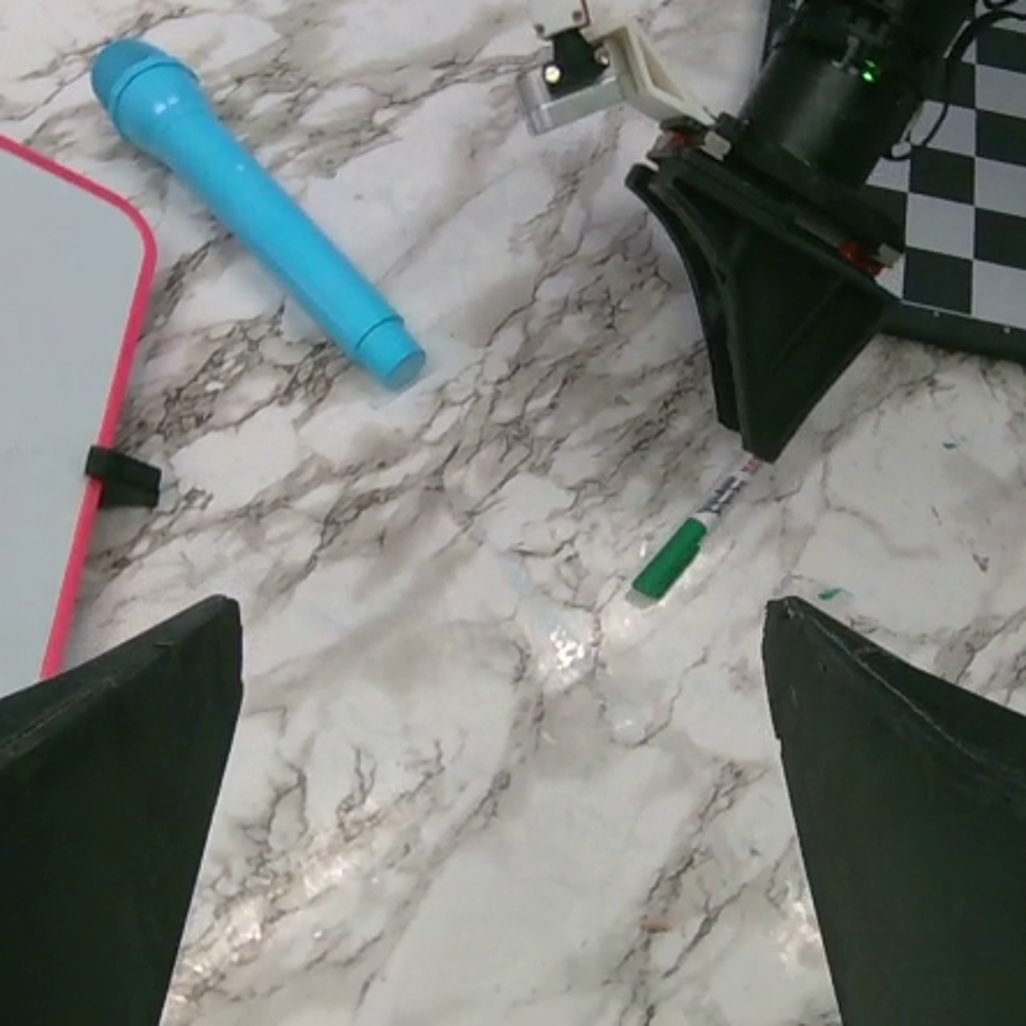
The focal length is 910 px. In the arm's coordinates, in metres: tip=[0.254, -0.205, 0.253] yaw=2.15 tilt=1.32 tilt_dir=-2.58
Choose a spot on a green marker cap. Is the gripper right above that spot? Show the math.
Green marker cap: at (662, 571)
Where the gripper would land: (487, 800)
Offset right in the image ≈ 0.074 m
Offset up in the image ≈ 0.095 m
Image right, in the arm's axes = (cos(yaw), sin(yaw)) = (cos(2.15), sin(2.15)) = (-0.547, 0.837)
Image up, in the arm's axes = (-sin(yaw), cos(yaw)) = (-0.837, -0.547)
Move = offset right · image right + offset up · image up = 0.074 · (-0.547, 0.837) + 0.095 · (-0.837, -0.547) = (-0.120, 0.010) m
New position = tip + move = (0.254, -0.205) + (-0.120, 0.010) = (0.134, -0.195) m
Distance to move = √((-0.120)² + 0.010²) = 0.120 m
Lined up (within 0.02 m)? 0.120 ≥ 0.02, so no
